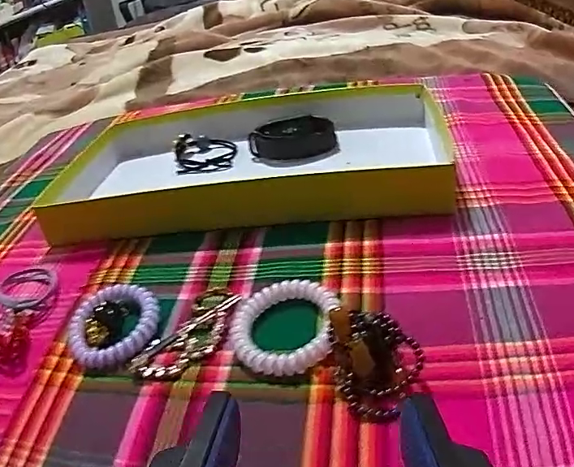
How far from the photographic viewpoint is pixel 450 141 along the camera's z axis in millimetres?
292

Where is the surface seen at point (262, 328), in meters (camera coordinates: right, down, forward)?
(-0.012, 0.044, 0.231)

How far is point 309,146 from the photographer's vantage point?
36.4 centimetres

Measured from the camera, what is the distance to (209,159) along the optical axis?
380mm

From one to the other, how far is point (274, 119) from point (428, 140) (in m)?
0.130

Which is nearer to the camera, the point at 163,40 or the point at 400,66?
the point at 400,66

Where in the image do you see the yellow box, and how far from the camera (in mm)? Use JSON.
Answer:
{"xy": [254, 210], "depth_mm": 297}

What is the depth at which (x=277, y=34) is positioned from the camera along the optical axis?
1042 mm

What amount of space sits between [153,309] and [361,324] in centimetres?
11.1

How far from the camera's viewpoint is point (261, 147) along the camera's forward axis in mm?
372

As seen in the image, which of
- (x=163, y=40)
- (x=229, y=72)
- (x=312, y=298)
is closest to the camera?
(x=312, y=298)

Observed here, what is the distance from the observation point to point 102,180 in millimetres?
412

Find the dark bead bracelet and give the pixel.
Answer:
(375, 356)

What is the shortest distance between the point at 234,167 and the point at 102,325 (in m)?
0.173

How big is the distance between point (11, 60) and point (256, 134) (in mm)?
2529

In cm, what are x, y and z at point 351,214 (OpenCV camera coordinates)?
(3.7, -1.2, 29.0)

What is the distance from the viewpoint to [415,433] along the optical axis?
9.8 cm

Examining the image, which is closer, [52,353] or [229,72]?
[52,353]

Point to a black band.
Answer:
(293, 139)

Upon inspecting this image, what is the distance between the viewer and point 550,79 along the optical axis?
24.51 inches
